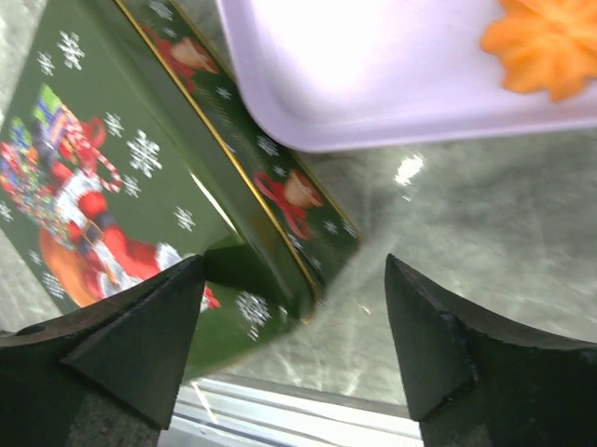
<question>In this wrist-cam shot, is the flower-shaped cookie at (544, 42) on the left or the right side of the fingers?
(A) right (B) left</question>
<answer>(A) right</answer>
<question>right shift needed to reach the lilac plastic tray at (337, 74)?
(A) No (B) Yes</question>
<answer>(B) Yes</answer>
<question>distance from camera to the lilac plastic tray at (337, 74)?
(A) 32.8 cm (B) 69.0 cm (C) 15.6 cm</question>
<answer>(C) 15.6 cm</answer>
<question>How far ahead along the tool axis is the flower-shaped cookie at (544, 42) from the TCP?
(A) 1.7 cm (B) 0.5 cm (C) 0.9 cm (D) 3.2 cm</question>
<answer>(D) 3.2 cm</answer>
